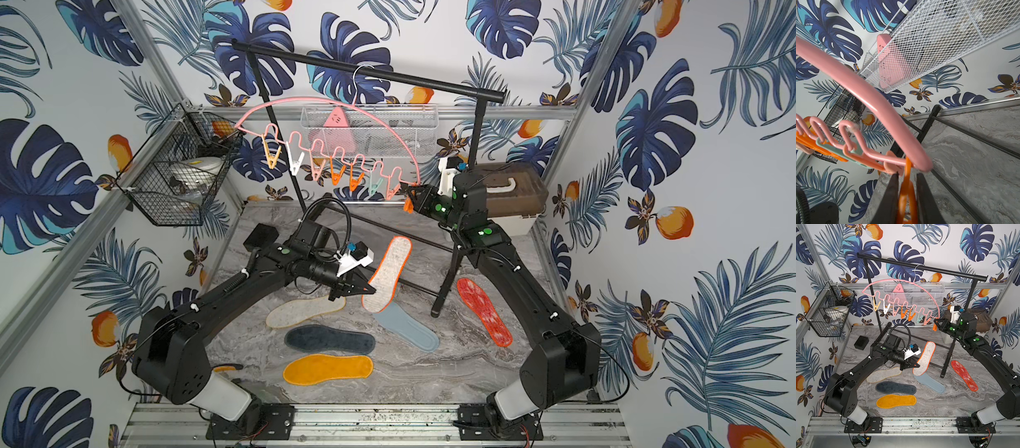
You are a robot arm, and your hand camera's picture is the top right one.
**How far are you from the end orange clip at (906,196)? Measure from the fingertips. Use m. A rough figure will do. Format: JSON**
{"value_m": 0.02}

